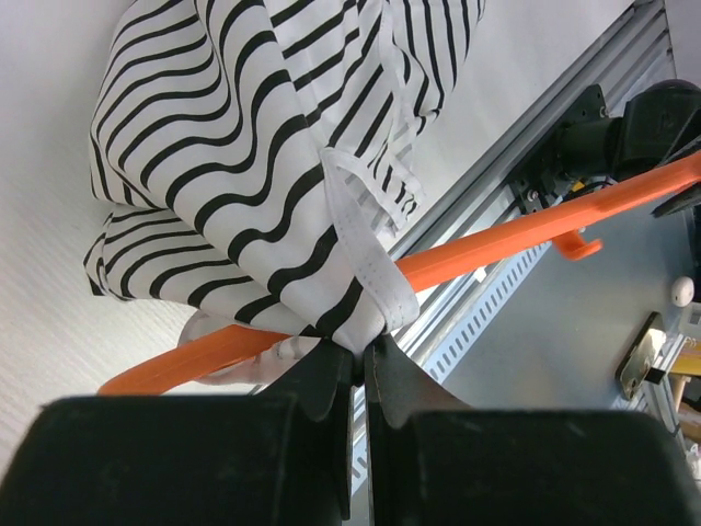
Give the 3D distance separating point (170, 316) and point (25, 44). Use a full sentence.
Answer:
The distance of point (170, 316) from point (25, 44) is about 172 mm.
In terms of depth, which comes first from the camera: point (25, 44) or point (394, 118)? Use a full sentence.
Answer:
For point (25, 44) versus point (394, 118), closer to the camera is point (25, 44).
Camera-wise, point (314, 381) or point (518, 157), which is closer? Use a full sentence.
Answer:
Comparing point (314, 381) and point (518, 157), the smaller distance from the camera belongs to point (314, 381).
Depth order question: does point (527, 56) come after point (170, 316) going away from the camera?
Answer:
yes
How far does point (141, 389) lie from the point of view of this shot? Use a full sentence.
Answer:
Point (141, 389) is at a depth of 134 mm.
